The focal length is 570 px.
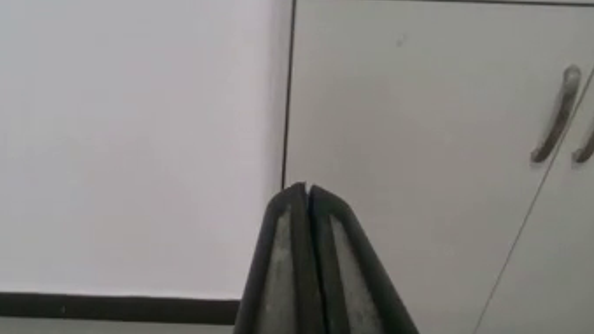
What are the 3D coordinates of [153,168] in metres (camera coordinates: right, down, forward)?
(-0.203, 0.003, 0.806)

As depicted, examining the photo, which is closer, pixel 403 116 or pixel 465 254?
pixel 403 116

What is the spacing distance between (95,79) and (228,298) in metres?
0.43

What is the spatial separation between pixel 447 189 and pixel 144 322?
66.8cm

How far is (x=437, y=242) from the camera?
552 mm

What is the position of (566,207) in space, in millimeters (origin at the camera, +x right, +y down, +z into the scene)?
(243, 37, 534)

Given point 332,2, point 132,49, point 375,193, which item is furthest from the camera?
point 132,49

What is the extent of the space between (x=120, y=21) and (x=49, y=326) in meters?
0.58

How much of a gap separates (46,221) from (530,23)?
72.3 centimetres

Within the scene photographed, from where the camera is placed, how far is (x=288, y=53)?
415mm

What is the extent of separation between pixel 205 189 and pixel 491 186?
438 millimetres

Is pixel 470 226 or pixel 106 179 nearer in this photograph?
pixel 470 226

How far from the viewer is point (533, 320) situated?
2.087 ft

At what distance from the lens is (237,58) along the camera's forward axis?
2.341ft

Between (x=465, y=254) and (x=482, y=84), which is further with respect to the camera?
(x=465, y=254)

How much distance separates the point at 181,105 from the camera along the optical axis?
748 millimetres

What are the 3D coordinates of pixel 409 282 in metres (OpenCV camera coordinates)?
(0.113, 0.118, 0.585)

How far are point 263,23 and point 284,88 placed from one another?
10.95 inches

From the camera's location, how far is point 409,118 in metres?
0.46

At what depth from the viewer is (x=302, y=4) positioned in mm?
398

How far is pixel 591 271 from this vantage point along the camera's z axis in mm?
588

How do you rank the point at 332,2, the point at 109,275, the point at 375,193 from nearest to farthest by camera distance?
the point at 332,2 < the point at 375,193 < the point at 109,275

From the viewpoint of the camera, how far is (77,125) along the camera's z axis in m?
0.76
